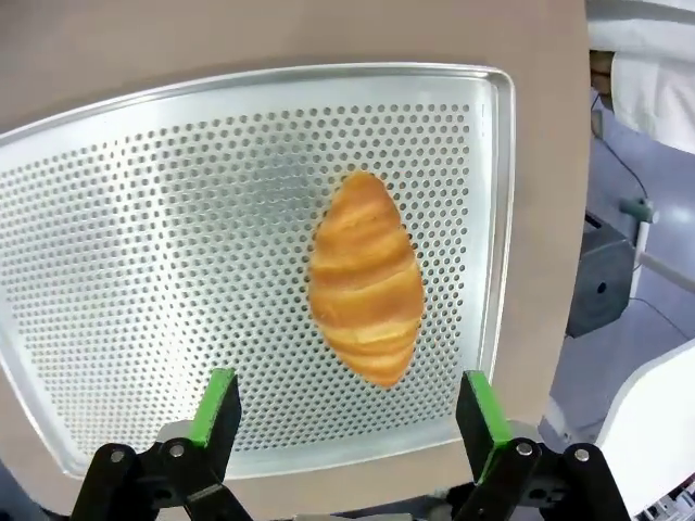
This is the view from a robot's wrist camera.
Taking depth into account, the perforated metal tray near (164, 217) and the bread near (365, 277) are 13 cm apart.
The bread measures 7 cm across.
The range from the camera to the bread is 22 cm.
